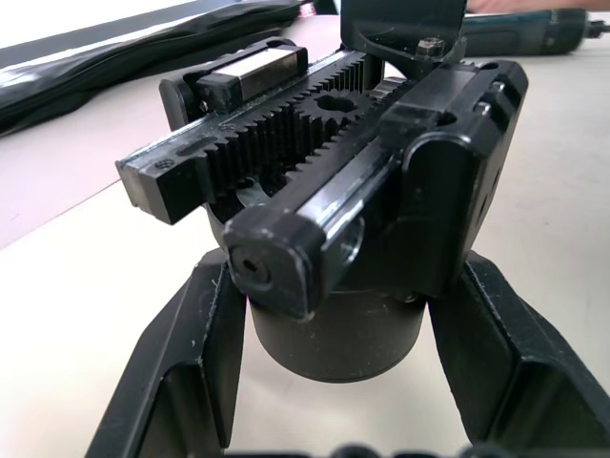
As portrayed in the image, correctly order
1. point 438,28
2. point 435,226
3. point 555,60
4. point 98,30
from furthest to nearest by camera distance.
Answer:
point 98,30 → point 555,60 → point 438,28 → point 435,226

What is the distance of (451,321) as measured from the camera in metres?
0.075

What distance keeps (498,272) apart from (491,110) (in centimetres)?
3.0

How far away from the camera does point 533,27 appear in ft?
1.194

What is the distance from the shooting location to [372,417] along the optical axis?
100 mm

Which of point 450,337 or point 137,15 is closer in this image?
point 450,337

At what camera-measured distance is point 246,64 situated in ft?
0.235

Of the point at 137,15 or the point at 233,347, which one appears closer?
the point at 233,347

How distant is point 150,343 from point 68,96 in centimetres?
43.6

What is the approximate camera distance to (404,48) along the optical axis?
8.5 centimetres

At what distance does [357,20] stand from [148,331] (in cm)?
8.1

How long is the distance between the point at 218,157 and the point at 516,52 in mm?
422

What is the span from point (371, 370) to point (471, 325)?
0.029 m

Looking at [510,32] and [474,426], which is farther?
[510,32]

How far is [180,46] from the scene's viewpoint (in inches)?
19.36

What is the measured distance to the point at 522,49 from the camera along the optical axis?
372mm

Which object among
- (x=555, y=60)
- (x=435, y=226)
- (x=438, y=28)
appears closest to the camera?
(x=435, y=226)

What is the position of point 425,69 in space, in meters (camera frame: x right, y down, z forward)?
(0.026, -0.032, 0.080)

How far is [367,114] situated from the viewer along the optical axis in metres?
0.067

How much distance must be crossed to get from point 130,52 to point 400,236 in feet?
1.605

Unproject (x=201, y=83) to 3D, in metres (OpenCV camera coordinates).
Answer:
(-0.018, -0.024, 0.067)

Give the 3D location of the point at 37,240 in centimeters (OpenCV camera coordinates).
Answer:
(-15.7, 1.3, 22.1)

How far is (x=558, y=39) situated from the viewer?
357mm
